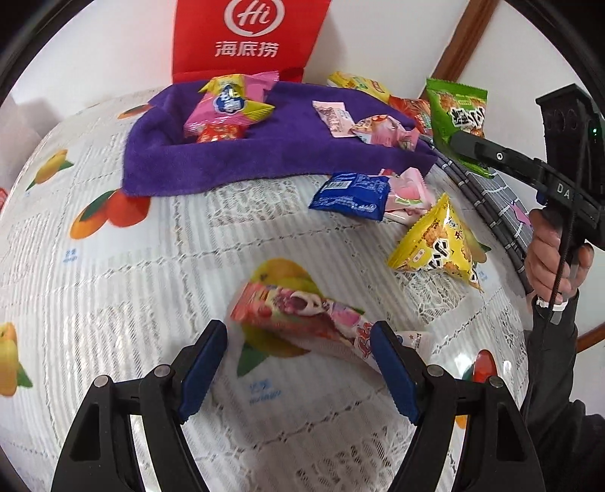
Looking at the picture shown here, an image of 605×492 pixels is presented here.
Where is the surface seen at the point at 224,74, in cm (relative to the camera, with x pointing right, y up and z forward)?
(-11.5, 29.4, 25.9)

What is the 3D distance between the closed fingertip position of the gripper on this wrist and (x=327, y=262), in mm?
53

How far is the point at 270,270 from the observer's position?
15.0 cm

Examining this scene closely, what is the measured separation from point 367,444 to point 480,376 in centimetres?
12.3

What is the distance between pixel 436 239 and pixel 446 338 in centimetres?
7.9

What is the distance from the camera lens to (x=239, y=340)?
4.73 inches

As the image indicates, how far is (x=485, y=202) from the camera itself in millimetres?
273

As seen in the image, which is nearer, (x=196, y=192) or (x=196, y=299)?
(x=196, y=299)

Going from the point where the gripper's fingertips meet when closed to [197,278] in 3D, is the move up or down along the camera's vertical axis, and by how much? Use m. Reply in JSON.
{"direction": "up", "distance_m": 0.025}

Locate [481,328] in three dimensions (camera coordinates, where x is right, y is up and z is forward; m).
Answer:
(0.175, -0.062, 0.164)

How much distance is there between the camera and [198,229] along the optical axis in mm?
152

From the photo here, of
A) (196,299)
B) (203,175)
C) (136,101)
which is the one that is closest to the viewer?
(196,299)

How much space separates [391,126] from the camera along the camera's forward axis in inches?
9.30

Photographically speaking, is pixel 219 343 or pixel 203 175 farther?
pixel 203 175

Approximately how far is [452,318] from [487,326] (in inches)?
2.42

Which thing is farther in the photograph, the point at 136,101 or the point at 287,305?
the point at 136,101

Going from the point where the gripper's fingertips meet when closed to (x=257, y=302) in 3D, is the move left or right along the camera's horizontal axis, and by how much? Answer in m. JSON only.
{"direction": "left", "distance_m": 0.022}

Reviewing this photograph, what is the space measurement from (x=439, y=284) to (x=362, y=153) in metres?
0.145

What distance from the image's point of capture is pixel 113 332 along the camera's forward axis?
10.1 centimetres

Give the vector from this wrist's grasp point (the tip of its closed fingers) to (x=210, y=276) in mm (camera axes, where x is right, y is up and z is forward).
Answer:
(-54, 27, 7)

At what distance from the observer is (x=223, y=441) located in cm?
8.8

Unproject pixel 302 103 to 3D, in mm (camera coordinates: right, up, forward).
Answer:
(6, 257, 308)

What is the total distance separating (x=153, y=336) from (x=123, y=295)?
35 millimetres

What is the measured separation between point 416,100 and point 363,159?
360 millimetres

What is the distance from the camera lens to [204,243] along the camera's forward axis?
0.148 metres

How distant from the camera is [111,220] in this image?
0.136 metres

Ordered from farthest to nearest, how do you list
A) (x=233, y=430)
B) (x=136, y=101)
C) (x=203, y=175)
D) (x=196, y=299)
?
(x=136, y=101) > (x=203, y=175) > (x=196, y=299) > (x=233, y=430)
